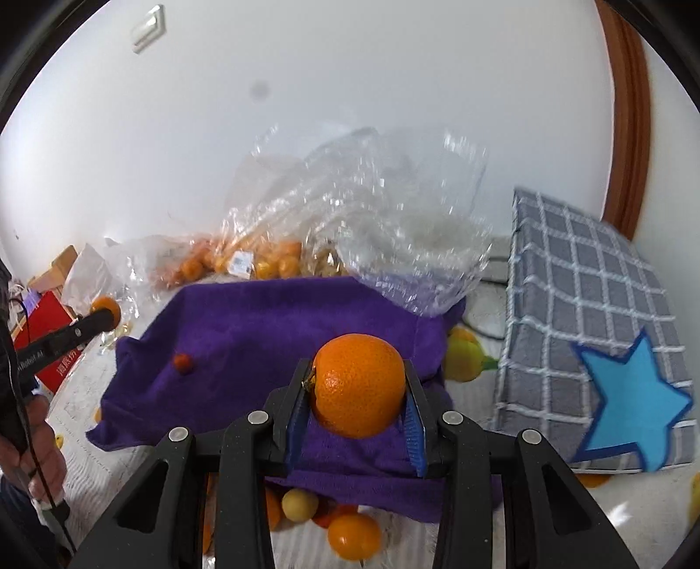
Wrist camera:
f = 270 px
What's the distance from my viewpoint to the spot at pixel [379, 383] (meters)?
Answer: About 0.099 m
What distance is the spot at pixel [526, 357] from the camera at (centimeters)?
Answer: About 18.6 cm
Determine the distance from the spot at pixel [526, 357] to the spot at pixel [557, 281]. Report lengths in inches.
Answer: About 3.7 in
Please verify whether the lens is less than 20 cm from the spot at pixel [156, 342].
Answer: No
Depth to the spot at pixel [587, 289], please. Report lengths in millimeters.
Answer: About 201 mm
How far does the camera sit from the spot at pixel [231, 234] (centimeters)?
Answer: About 40.4 cm
